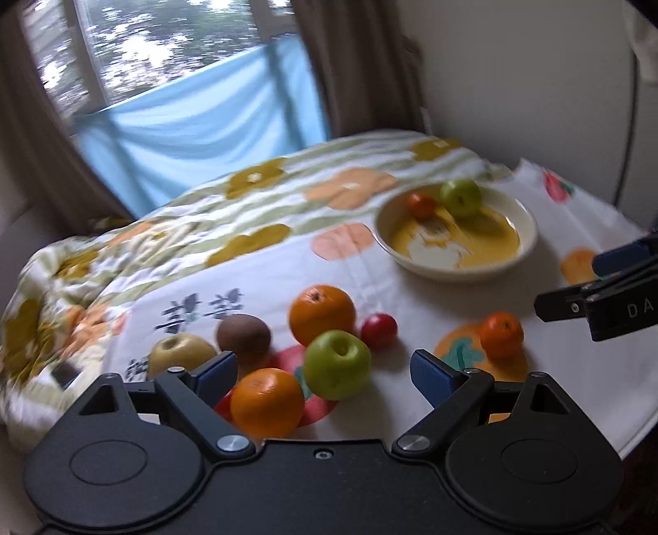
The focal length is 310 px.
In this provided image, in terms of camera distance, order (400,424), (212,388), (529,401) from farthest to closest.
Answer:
(400,424), (212,388), (529,401)

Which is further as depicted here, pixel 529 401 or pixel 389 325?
pixel 389 325

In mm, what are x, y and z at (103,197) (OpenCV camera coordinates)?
(-1206, -479, 1310)

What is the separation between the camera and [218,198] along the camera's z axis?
1.14 meters

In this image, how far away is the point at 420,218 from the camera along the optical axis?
14.85 inches

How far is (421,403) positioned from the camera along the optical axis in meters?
0.21

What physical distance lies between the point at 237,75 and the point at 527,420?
168.5 centimetres

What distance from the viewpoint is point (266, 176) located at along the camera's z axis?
115.4 centimetres

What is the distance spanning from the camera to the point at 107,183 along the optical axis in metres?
1.32

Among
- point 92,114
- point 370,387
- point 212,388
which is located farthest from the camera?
point 92,114

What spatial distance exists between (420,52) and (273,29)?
0.74 m

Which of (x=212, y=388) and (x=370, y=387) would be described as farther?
(x=370, y=387)

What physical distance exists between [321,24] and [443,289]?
4.566 feet

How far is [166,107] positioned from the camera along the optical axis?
1227mm

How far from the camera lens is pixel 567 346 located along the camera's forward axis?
0.671 ft

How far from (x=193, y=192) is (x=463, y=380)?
134.8 cm

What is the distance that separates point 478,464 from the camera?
5.0 cm

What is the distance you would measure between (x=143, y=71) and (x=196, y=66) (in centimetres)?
29.1

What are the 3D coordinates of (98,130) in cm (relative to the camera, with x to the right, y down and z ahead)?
(-121.2, -82.8, 114.9)

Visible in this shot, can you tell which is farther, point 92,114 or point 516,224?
point 92,114

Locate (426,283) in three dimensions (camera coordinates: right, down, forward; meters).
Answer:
(0.106, -0.002, 0.306)

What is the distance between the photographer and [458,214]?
34.7 centimetres

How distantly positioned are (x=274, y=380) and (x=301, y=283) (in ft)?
0.51
